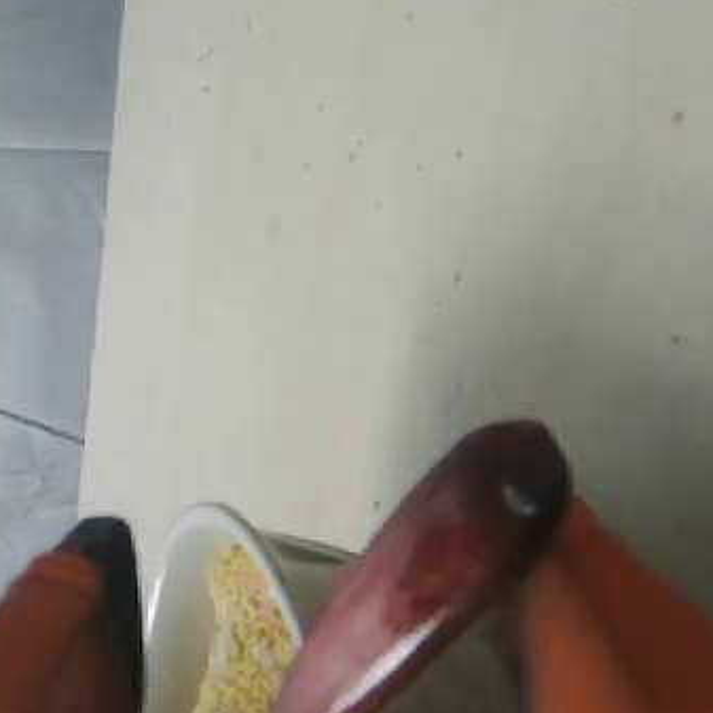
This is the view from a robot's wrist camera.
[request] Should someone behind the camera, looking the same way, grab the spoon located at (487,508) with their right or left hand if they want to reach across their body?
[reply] Left
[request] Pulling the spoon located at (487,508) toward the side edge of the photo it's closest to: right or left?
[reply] Right
